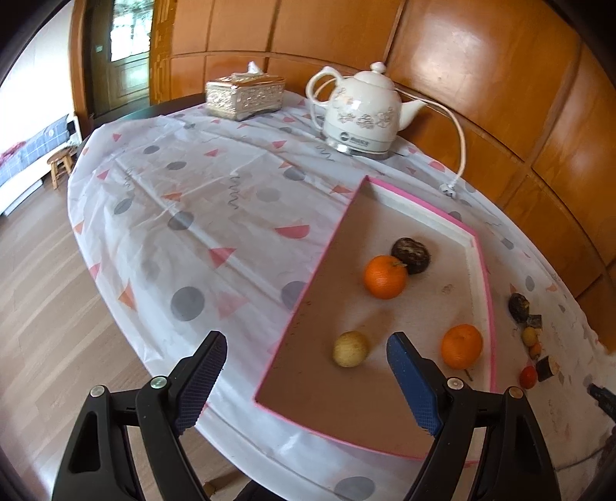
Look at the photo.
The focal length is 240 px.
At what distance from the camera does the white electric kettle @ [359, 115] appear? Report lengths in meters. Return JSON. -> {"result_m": 0.355}
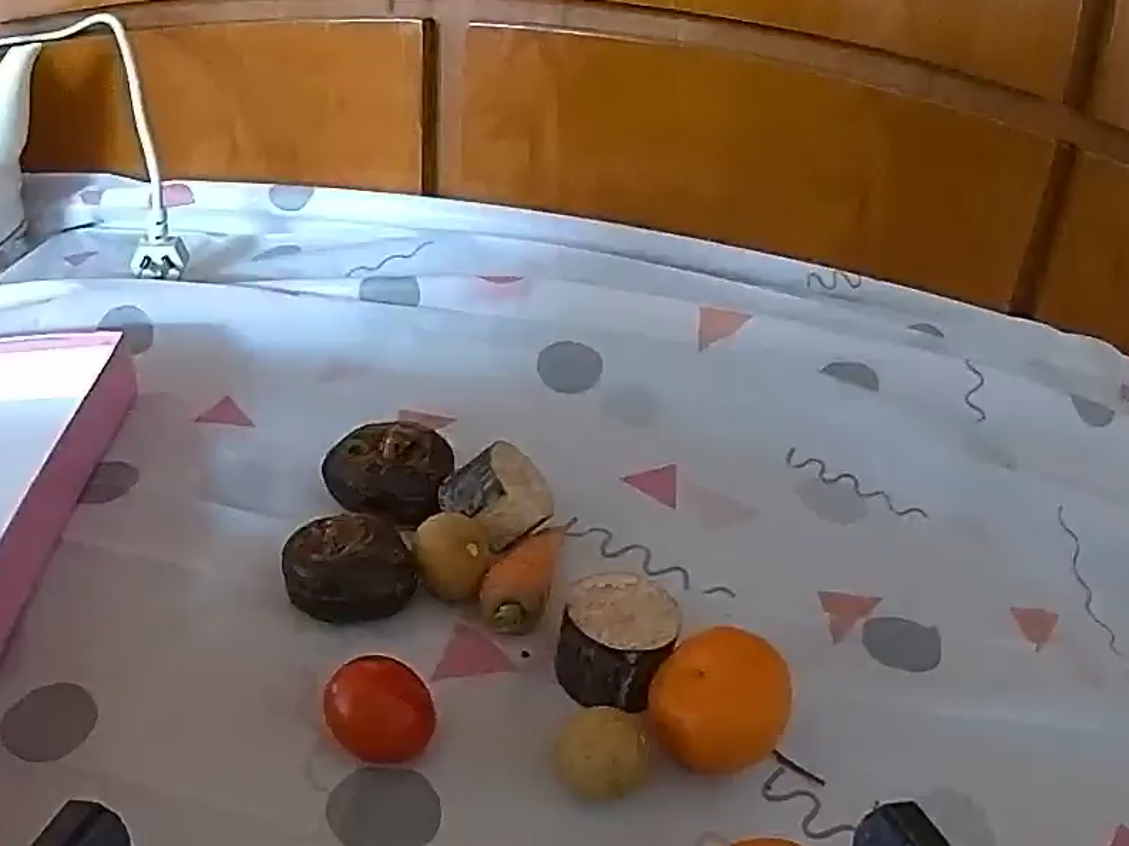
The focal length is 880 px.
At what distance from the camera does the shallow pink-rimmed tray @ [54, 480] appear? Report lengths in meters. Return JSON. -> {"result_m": 0.290}
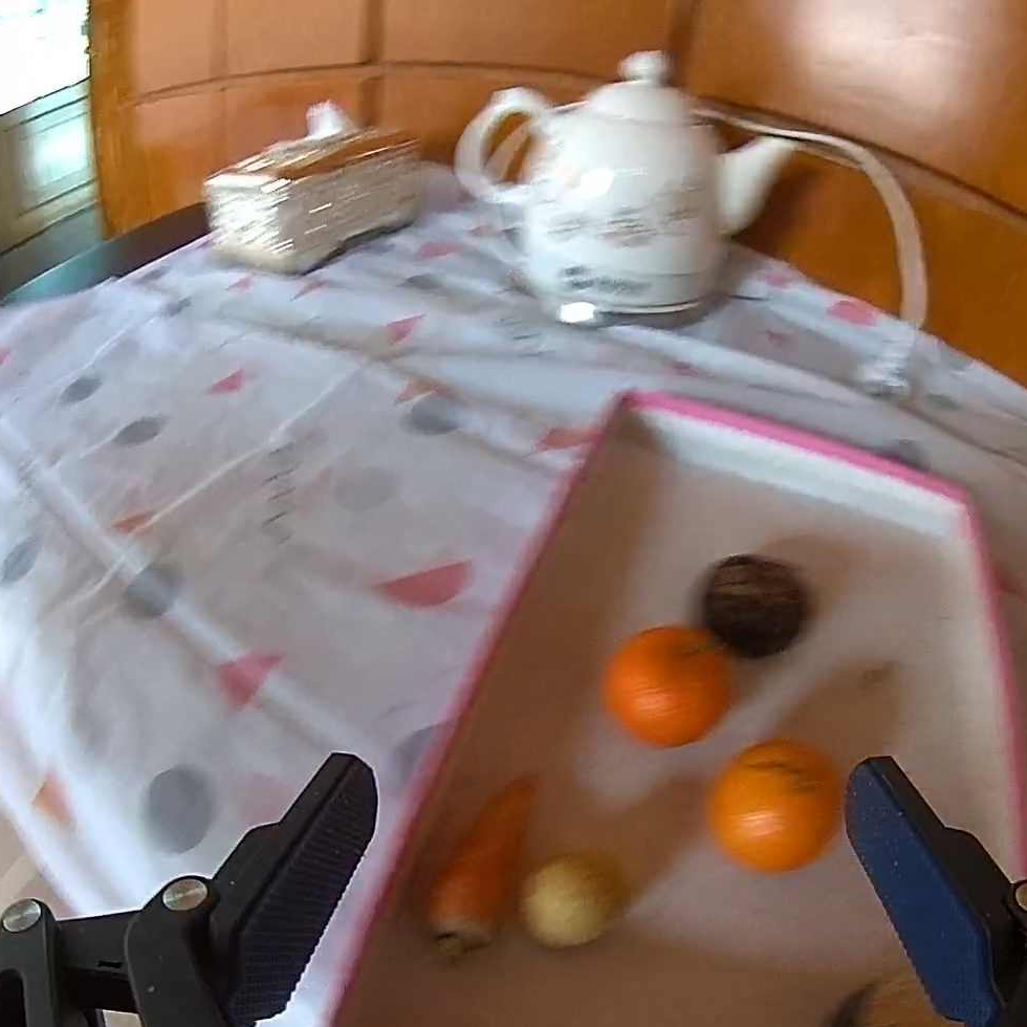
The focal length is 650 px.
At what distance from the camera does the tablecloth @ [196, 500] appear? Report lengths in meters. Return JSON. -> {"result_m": 0.268}
